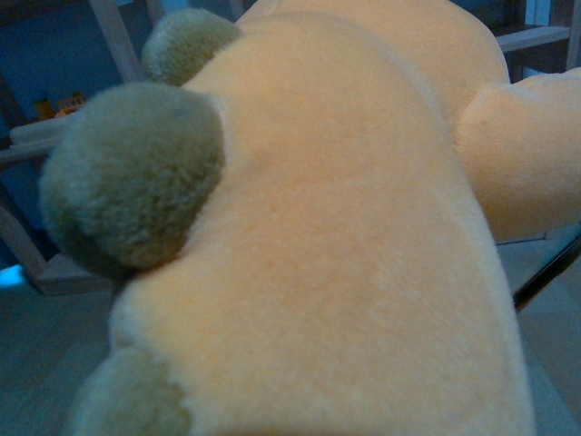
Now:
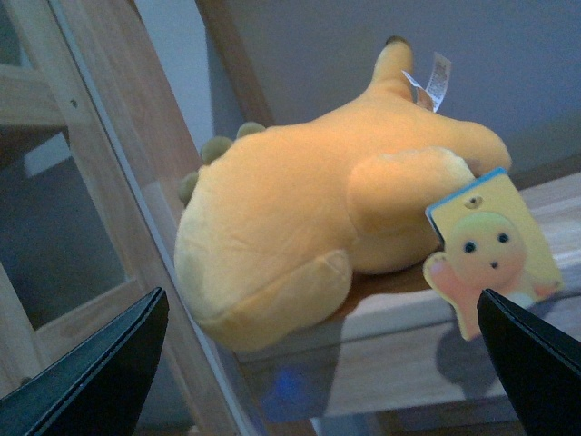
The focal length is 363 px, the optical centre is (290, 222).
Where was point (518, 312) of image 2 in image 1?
on the gripper
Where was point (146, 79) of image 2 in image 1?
out of view
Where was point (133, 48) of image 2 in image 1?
out of view
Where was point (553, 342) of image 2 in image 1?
on the gripper
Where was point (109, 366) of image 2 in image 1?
on the gripper
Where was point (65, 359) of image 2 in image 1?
on the gripper
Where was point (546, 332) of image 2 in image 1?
on the gripper
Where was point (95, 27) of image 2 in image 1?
out of view
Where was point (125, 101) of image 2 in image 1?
out of view
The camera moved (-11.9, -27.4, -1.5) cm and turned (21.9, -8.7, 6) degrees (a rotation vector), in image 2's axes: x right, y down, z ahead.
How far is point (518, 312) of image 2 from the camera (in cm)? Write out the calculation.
In image 1: it moves with the camera, so can't triangulate
Depth by eye: about 8.8 cm
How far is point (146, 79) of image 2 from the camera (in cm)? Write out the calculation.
In image 1: out of view, so can't triangulate
Depth by eye: about 27.3 cm
